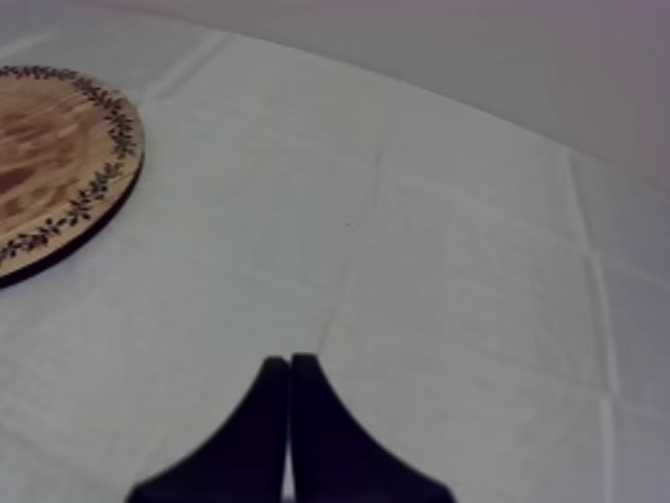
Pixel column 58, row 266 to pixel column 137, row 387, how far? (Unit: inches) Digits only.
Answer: 4.1
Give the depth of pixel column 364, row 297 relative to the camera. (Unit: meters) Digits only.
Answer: 0.355
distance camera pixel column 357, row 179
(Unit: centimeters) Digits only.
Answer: 44.6
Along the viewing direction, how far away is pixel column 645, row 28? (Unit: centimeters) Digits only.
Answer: 51.6
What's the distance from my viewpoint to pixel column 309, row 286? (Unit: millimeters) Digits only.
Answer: 348
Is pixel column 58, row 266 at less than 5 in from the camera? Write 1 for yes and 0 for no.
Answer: 0
